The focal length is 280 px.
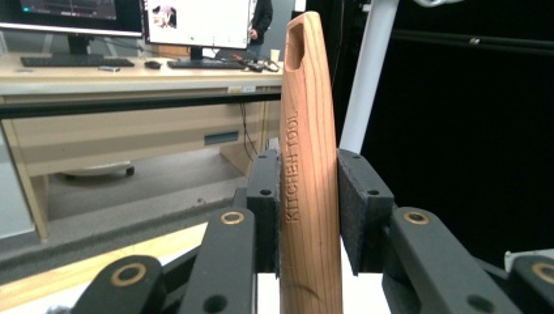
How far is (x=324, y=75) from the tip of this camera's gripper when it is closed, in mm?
34

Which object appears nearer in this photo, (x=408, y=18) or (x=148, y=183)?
(x=408, y=18)

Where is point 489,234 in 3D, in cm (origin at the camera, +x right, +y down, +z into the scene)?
(80.9, 29.6, 107.3)

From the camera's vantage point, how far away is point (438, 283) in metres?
0.051

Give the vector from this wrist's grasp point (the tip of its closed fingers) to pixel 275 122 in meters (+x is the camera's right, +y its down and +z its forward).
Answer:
(-0.024, -0.227, 1.720)

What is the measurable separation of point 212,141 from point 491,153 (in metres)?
1.341

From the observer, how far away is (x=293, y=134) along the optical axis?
96 millimetres

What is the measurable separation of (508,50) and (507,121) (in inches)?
9.22

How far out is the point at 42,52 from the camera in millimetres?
1612

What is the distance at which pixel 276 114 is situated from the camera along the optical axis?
1.816m

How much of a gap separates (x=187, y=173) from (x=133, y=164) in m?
0.430

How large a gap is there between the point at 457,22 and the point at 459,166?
54.8 cm

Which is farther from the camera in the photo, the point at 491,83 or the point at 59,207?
the point at 59,207

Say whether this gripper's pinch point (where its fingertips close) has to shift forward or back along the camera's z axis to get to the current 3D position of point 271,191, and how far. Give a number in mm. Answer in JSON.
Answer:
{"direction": "back", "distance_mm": 33}

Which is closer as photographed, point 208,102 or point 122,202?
point 208,102

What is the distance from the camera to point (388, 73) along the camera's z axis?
1.304 metres

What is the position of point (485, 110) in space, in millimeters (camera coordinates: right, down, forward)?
(753, -169, 1017)

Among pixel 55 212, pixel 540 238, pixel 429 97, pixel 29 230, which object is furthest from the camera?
pixel 55 212

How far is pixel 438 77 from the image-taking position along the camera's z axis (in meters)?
1.126

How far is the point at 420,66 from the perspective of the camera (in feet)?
3.864

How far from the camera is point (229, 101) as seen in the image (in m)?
1.267

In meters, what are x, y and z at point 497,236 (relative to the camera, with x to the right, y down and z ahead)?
(0.823, 0.295, 1.052)

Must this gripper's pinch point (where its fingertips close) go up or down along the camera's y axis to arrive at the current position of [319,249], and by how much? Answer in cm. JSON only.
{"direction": "down", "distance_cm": 2.7}

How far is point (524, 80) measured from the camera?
36.12 inches

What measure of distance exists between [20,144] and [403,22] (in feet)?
5.649

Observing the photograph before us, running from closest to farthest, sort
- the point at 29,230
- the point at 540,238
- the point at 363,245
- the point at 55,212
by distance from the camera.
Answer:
the point at 363,245 < the point at 540,238 < the point at 29,230 < the point at 55,212

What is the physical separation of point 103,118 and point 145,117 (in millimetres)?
183
